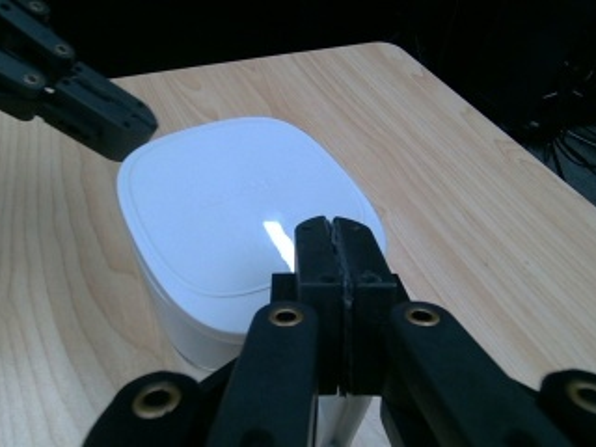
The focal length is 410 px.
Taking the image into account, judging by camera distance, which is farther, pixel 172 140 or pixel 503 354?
pixel 503 354

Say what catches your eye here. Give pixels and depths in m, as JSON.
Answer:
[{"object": "lid", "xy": [228, 200], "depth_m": 0.132}]

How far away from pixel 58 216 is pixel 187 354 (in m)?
0.190

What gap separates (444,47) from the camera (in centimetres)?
131.3

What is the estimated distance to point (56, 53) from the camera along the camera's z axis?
161 mm

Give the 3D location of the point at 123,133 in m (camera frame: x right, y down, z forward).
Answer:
(-0.074, -0.039, 0.171)

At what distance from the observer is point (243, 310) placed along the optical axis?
91mm

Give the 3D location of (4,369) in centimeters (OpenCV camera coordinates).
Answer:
(-14.6, 7.3, 19.8)

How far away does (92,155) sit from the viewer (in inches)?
11.96

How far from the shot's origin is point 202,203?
0.129 m

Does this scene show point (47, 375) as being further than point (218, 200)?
Yes

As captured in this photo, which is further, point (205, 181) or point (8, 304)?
point (8, 304)

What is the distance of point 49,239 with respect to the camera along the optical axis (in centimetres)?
25.2

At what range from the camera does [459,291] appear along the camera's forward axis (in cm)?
25.7

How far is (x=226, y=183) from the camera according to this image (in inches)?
5.34

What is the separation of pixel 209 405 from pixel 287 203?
7.2 centimetres

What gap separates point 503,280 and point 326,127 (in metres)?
0.188

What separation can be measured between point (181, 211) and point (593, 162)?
1702mm
